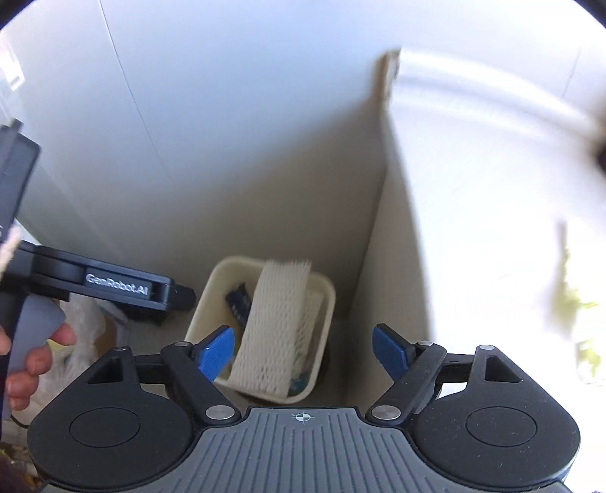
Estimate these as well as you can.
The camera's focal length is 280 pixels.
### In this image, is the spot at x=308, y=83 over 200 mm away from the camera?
yep

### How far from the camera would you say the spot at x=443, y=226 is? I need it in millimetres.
approximately 165 mm

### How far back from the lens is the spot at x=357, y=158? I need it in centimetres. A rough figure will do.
approximately 36 cm

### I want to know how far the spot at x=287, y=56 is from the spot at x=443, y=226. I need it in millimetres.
approximately 241 mm

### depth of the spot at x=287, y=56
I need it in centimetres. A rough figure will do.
approximately 25 cm

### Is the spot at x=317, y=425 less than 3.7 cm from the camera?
nope

